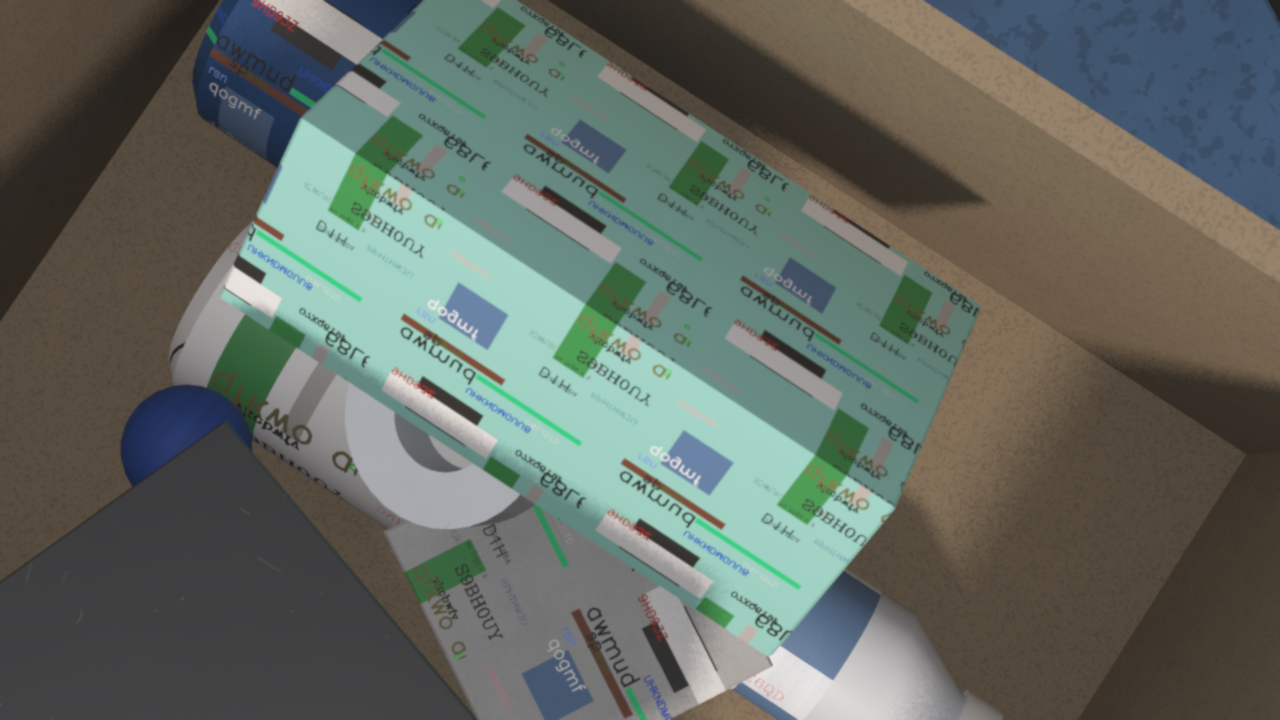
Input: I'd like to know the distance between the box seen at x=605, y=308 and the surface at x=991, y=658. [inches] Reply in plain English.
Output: The surface at x=991, y=658 lies at a distance from the box seen at x=605, y=308 of about 10.6 in.
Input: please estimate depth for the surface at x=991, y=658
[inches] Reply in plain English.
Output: The photo places the surface at x=991, y=658 at a depth of 28.6 in.
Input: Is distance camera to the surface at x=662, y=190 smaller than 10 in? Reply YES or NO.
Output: NO.
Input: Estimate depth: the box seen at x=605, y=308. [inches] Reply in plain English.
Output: The distance between the lens and the box seen at x=605, y=308 is 20.3 in.
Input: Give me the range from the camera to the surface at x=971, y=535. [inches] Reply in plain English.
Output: The surface at x=971, y=535 sits 28.7 in from the camera.
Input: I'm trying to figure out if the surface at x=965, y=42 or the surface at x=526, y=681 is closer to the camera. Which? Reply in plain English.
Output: Looking at the surface at x=965, y=42 and the surface at x=526, y=681, the camera sits closer to the surface at x=965, y=42.
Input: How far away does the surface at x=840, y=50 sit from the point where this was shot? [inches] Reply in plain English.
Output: In this image, the depth of the surface at x=840, y=50 is roughly 22.3 in.
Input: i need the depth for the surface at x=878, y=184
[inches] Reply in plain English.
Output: The surface at x=878, y=184 lies at roughly 27.2 in from the camera.
